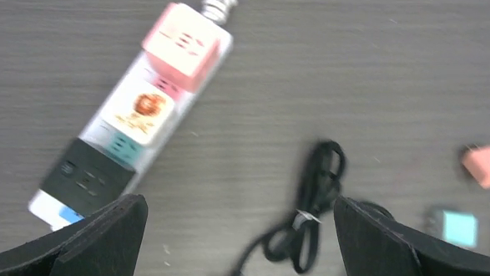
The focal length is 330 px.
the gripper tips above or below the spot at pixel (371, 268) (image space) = above
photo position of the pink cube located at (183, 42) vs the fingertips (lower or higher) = higher
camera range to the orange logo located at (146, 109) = 32.2 cm
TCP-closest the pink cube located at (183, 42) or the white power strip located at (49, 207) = the pink cube
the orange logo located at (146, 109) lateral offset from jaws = 9.4 cm to the left
